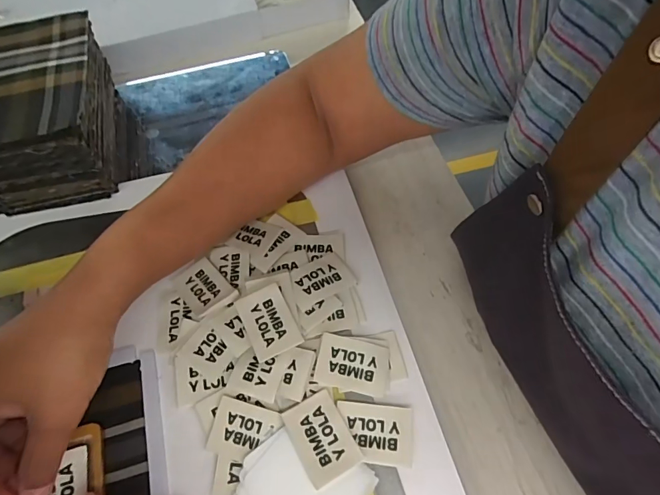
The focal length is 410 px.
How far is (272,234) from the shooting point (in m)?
0.332

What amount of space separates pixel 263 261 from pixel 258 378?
91mm

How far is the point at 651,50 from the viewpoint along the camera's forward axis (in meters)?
0.175

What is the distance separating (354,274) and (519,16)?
0.190 m

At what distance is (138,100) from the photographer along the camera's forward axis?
42.7 centimetres

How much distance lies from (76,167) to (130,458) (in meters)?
0.224

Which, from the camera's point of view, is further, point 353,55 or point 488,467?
point 353,55

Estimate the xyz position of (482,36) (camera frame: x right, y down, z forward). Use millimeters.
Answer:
(84, -116, 228)

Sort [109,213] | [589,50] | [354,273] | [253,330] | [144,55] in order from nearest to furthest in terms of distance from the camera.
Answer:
[589,50]
[253,330]
[354,273]
[109,213]
[144,55]

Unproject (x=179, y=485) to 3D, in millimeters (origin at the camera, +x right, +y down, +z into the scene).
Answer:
(-94, 149, 251)

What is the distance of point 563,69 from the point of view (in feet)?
0.670

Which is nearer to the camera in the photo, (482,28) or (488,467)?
(482,28)

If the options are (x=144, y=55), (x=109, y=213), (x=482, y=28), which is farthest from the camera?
(x=144, y=55)

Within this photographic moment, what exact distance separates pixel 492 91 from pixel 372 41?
0.085 metres

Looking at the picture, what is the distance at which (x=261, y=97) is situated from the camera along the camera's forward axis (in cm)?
31.7

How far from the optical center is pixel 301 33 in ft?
1.695

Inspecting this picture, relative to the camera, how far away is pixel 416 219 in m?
0.371

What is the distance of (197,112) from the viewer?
1.383ft

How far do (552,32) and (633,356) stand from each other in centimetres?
16.0

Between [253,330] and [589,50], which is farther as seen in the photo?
[253,330]

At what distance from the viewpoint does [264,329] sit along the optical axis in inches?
11.23

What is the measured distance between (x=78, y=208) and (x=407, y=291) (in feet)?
0.980

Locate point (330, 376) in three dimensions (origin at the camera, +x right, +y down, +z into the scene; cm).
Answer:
(0.0, 8.8, 27.8)
